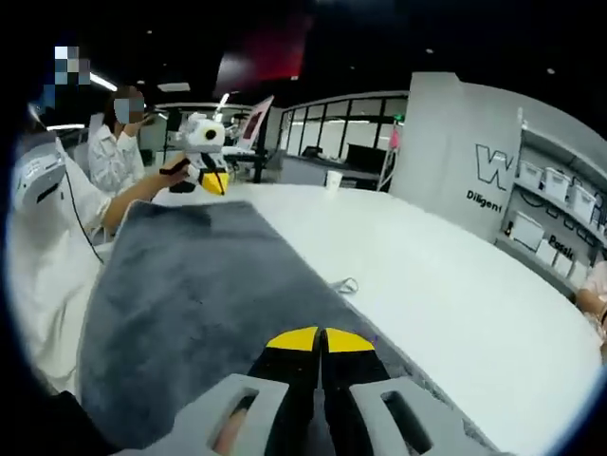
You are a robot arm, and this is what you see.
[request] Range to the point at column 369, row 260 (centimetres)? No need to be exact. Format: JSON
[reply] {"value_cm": 36}
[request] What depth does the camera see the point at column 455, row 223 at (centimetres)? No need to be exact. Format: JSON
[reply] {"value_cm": 217}
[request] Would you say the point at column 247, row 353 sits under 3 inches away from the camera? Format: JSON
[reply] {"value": false}
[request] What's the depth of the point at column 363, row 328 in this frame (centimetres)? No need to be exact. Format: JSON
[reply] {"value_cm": 20}
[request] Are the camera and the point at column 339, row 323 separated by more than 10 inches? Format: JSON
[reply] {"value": false}
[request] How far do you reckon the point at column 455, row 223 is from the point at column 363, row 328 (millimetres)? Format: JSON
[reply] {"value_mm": 2664}
